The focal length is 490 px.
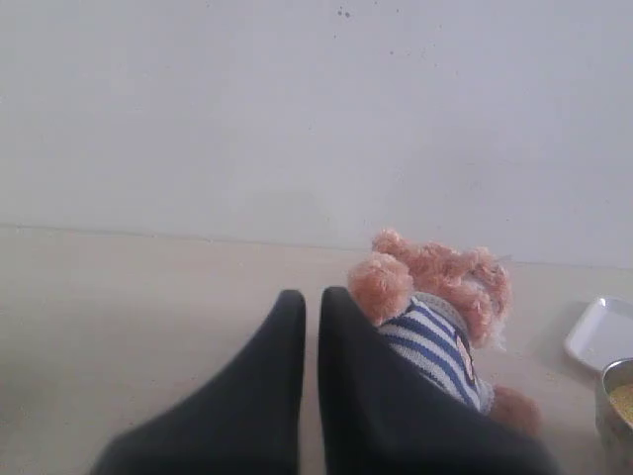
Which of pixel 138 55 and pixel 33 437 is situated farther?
pixel 138 55

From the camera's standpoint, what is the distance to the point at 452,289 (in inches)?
15.91

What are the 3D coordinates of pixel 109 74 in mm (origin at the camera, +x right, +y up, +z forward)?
(-251, 173, 602)

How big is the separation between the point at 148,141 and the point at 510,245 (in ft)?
1.788

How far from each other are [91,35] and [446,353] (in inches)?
20.88

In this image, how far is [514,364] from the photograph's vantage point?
511 mm

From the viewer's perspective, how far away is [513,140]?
67.3 cm

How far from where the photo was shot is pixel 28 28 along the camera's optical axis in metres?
0.575

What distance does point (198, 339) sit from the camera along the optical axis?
48.6cm

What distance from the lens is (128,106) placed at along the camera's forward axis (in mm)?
619

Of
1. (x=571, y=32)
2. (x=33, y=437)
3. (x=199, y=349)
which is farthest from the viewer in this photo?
(x=571, y=32)

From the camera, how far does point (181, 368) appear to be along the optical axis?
0.444 metres

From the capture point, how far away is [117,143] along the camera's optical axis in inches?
25.10

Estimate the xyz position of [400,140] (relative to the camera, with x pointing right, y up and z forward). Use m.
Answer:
(0.116, 0.103, 0.663)

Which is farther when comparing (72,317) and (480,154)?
(480,154)

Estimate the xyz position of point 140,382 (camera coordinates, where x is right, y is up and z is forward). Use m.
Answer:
(-0.149, -0.144, 0.422)

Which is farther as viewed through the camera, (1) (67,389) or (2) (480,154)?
(2) (480,154)

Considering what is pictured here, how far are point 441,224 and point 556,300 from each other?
18.1cm

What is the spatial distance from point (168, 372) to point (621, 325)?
1.782ft

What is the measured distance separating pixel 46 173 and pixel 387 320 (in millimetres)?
523

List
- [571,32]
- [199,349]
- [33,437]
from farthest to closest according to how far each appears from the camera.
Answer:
[571,32]
[199,349]
[33,437]

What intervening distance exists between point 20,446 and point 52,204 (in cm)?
39.4

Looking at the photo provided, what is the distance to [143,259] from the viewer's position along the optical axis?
628 mm
